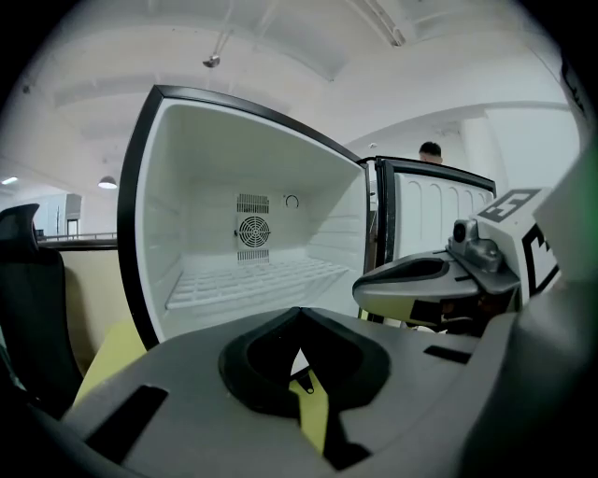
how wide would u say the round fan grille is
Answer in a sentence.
Edge to edge, the round fan grille spans 78 millimetres.
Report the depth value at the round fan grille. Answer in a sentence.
Relative to the camera, the round fan grille sits at a depth of 356 millimetres.
